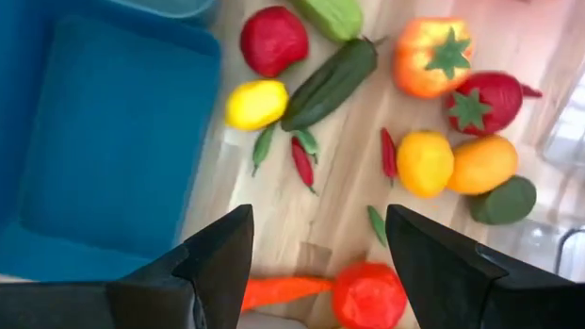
### What distance is the red round fruit near (274, 40) from the camera at (meters)?
0.272

### Of the cucumber near (329, 83) and the spot at (175, 264), which sits deeper in the scene?
cucumber near (329, 83)

### how about the spot at (443, 115), is it farther than 0.7 m from the camera
nope

### please estimate depth for the yellow lemon near (256, 104)
Give it in meters.
0.293

### Measure the yellow lemon near (256, 104) to the red round fruit near (274, 40), straight line. Give it in meters.
0.060

### How far does the spot at (274, 124) lie from the point of view of this shot (meters)?
0.333

